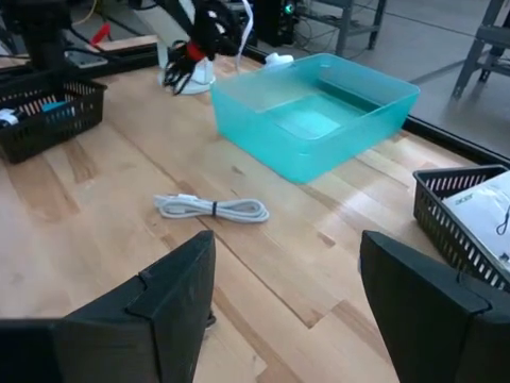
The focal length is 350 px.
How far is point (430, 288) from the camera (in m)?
0.07
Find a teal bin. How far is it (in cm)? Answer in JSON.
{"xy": [307, 111], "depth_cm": 56.3}
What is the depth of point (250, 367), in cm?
24.4
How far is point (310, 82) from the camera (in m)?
0.61
